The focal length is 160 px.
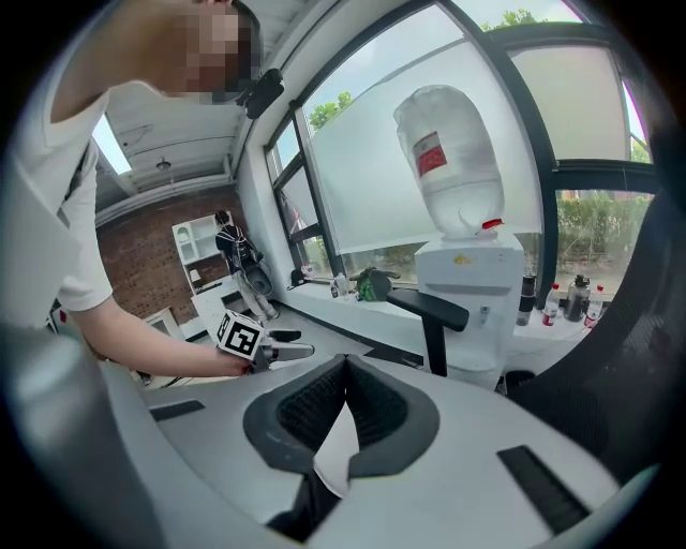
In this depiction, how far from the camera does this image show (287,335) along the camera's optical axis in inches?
15.02

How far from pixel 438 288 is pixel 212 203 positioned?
11.825ft

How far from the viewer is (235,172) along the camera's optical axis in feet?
7.85

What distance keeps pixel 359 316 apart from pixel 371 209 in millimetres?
892

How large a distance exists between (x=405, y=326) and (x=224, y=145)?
3.51m

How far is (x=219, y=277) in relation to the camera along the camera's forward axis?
8.161 ft

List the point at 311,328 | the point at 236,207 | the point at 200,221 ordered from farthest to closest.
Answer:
the point at 236,207 → the point at 200,221 → the point at 311,328

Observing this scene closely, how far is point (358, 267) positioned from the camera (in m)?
1.69

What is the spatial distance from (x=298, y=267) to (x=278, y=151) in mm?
1810

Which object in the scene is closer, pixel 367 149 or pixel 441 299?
pixel 441 299

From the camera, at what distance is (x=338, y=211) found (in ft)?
5.07

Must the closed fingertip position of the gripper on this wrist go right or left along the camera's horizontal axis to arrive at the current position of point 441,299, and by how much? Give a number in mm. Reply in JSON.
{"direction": "right", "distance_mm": 273}

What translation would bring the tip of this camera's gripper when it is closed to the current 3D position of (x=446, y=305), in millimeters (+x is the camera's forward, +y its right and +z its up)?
(273, 272, -26)

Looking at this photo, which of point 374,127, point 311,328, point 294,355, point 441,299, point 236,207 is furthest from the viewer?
point 236,207

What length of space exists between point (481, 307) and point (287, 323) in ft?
7.25

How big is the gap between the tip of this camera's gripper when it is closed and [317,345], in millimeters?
1590

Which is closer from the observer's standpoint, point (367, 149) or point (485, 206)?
point (485, 206)

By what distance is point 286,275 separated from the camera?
2.35m

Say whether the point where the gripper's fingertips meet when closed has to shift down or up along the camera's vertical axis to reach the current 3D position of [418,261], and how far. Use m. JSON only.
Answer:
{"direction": "up", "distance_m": 0.095}

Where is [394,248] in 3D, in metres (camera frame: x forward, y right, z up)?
(1.289, 0.410, 0.221)

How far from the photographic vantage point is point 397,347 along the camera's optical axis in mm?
1105

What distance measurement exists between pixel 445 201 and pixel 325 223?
135.8cm

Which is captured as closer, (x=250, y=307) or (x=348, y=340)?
(x=348, y=340)

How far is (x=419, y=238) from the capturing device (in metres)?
1.09

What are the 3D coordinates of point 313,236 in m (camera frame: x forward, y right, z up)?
(1.898, -0.384, 0.466)

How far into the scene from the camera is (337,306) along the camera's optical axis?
147.0cm

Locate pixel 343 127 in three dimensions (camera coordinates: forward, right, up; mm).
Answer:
(1110, -15, 1285)
